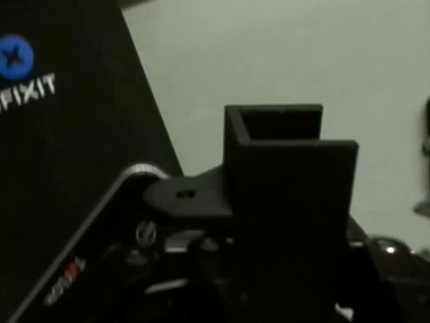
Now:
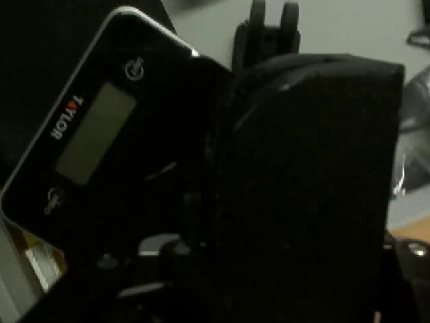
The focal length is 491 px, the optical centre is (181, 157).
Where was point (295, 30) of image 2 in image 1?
hidden
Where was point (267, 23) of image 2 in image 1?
hidden
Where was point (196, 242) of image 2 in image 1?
on the gripper
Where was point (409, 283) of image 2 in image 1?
on the gripper
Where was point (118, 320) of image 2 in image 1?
on the gripper
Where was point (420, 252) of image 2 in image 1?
on the gripper
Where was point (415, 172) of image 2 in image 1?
out of view
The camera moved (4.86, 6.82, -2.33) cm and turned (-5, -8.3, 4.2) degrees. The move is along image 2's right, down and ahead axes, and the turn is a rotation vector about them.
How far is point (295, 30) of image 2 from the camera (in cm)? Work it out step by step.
Same point in image 1: hidden, so can't triangulate
Estimated depth: about 29.6 cm
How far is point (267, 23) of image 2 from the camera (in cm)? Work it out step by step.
Same point in image 1: hidden, so can't triangulate
Estimated depth: about 31.4 cm
